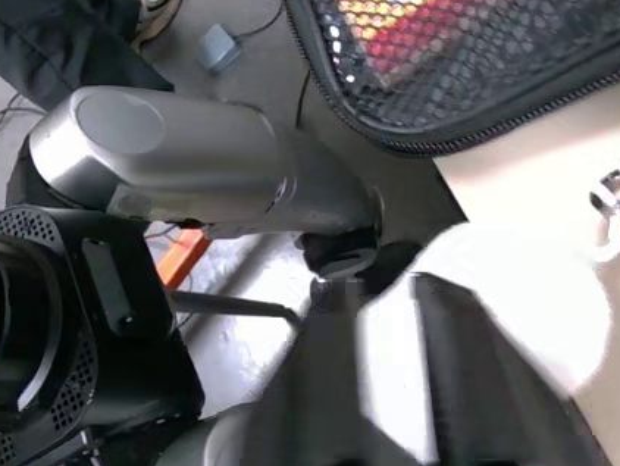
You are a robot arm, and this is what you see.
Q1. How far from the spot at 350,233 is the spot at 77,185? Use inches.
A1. About 14.1 in

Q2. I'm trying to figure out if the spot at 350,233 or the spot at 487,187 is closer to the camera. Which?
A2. The spot at 487,187

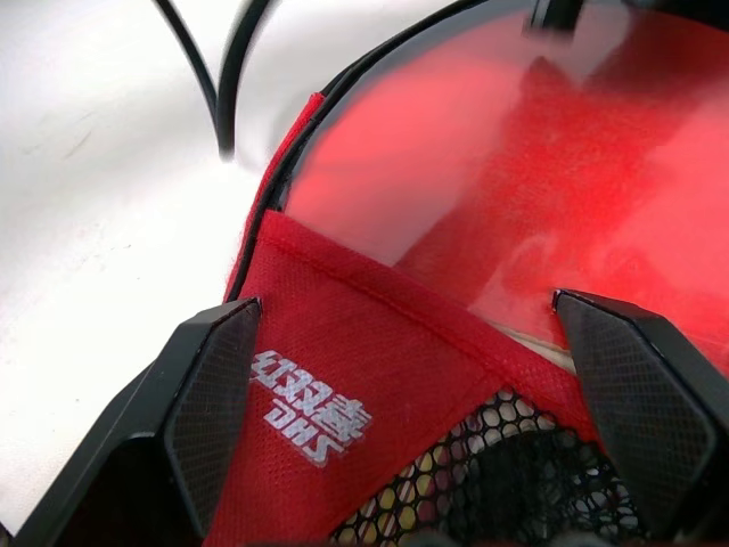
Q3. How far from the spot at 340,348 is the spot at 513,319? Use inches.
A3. About 1.6 in

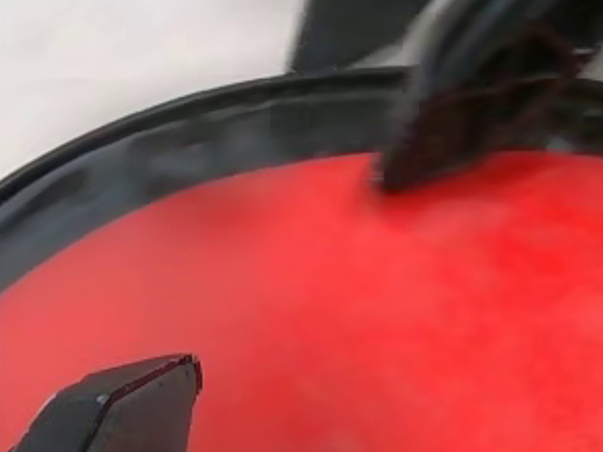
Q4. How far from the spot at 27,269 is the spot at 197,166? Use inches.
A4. About 1.5 in

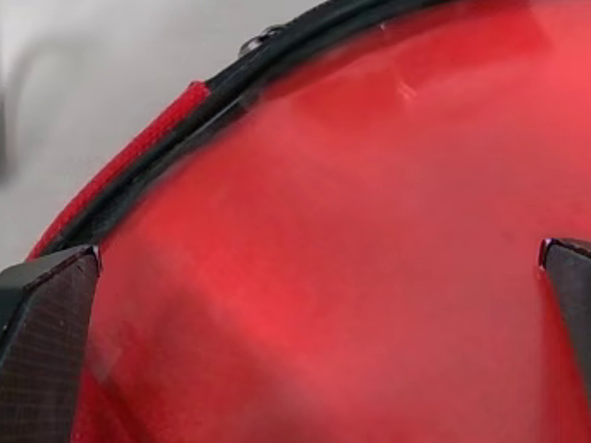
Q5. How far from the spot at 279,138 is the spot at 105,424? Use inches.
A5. About 2.4 in

